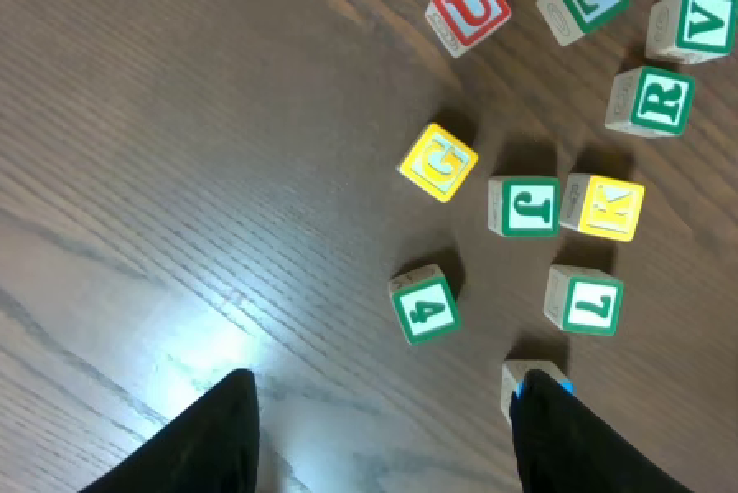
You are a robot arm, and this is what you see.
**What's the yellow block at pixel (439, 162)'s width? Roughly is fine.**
0.03 m.

